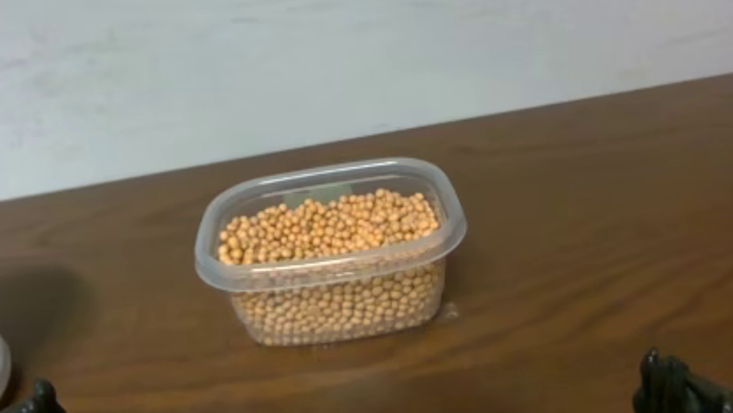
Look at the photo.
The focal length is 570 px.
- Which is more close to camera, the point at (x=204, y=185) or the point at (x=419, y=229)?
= point at (x=419, y=229)
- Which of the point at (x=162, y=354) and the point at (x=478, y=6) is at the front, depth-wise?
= point at (x=162, y=354)
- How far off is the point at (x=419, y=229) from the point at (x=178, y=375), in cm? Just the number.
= 17.4
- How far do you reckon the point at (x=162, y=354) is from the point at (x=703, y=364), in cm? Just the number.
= 31.6
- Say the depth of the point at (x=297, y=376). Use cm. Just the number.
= 33.1
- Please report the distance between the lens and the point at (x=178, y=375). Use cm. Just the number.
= 34.3
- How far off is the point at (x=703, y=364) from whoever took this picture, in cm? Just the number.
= 30.7
